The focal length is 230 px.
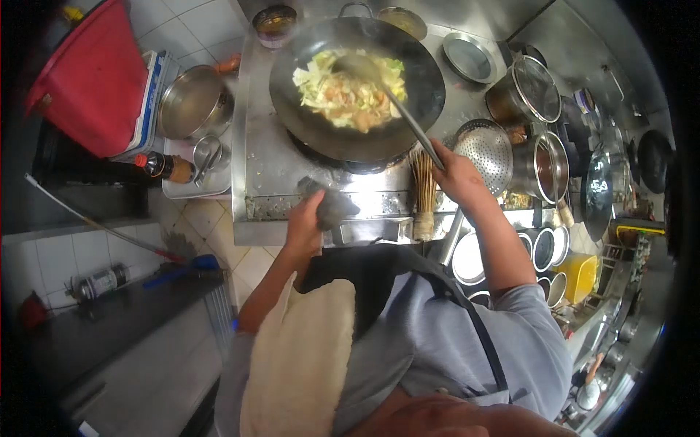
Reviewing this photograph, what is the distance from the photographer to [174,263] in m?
1.267

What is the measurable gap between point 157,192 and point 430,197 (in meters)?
1.742

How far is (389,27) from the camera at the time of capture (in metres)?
0.463

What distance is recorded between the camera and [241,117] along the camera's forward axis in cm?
63.6

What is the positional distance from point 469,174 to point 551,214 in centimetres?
74.7

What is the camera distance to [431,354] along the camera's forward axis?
16.8 centimetres

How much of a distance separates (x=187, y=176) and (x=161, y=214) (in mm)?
1061

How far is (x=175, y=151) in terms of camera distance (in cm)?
68.5

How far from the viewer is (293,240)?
0.411m

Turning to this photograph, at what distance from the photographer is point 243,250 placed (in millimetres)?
1387

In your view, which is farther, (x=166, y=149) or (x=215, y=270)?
(x=215, y=270)

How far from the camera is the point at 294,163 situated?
0.660m

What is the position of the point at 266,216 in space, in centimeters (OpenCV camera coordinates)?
(-22.9, 2.8, 67.1)

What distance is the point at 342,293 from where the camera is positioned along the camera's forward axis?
0.260m

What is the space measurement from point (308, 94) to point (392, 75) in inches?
9.44

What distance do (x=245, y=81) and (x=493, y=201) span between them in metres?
0.785

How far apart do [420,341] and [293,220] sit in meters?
0.313

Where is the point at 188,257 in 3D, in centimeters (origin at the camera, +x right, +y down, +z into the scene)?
(-108.7, 35.4, 130.1)

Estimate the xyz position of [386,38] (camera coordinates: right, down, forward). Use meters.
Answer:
(0.124, -0.460, 0.471)
